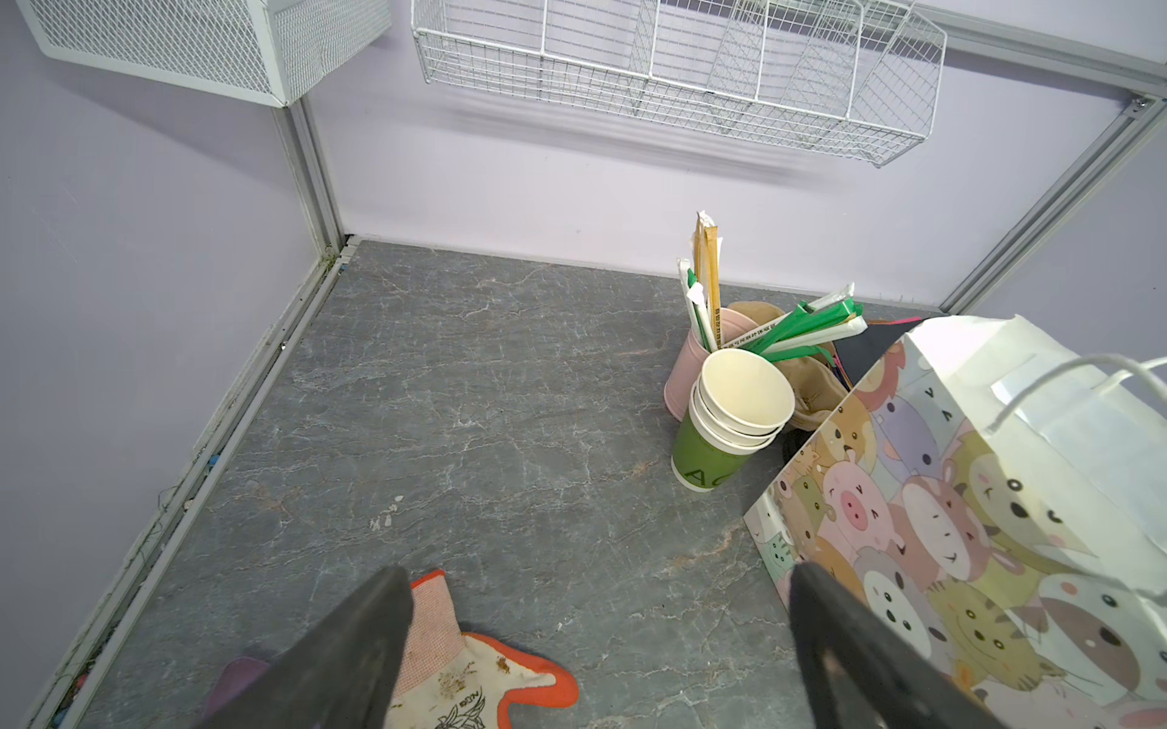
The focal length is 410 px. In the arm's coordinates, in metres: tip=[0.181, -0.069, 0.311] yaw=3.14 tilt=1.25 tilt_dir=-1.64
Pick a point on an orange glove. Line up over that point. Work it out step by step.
Orange glove: at (481, 669)
Spot straight below the gripper: (513, 728)
Offset right in the image ≈ -0.029 m
Offset up in the image ≈ 0.030 m
Image right, in the arm's axes = (cos(yaw), sin(yaw)) = (cos(3.14), sin(3.14)) = (-1.000, 0.002)
Image up, in the arm's axes = (-sin(yaw), cos(yaw)) = (-0.002, -1.000)
Move = offset right × image right + offset up × image up = -0.029 × (-1.000, 0.002) + 0.030 × (-0.002, -1.000) = (0.029, -0.030) m
Target = tip + move = (0.181, -0.069) + (0.029, -0.030) = (0.210, -0.099) m
Length of the move = √(0.029² + (-0.030)²) = 0.042 m
Already lined up (within 0.02 m)? 0.042 ≥ 0.02, so no
